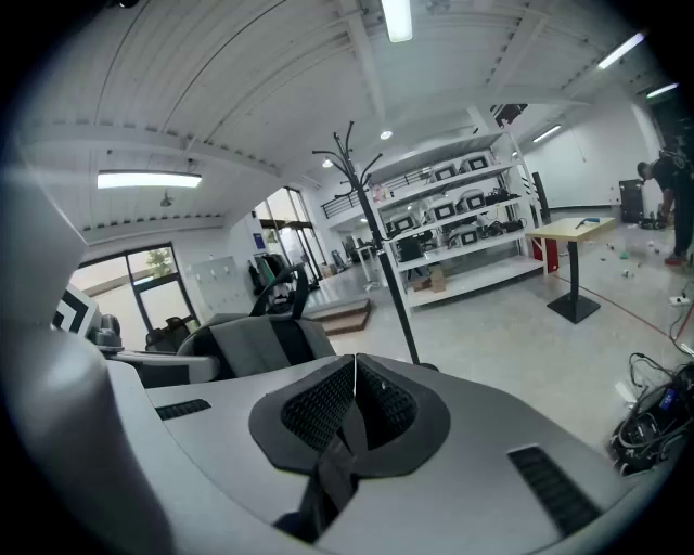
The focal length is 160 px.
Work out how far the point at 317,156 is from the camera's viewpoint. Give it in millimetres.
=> It's about 2354 mm away.
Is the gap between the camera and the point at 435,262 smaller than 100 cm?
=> nope
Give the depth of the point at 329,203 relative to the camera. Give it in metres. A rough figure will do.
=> Around 8.17 m.
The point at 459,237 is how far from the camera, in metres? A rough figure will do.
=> Maybe 1.74 m.
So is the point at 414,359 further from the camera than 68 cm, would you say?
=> yep
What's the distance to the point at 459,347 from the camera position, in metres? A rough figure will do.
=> The depth is 1.19 m.
